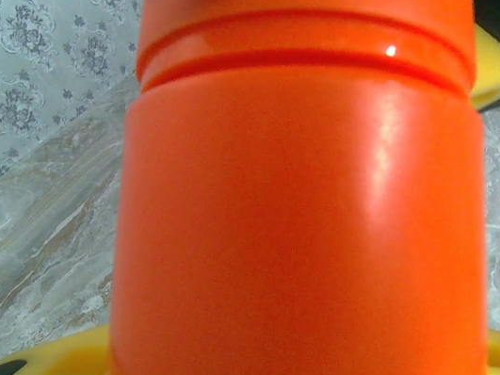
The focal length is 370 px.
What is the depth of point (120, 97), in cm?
46.6
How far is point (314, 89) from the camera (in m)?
0.045
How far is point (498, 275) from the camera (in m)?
0.303
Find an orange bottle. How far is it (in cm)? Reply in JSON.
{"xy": [299, 269], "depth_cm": 4.5}
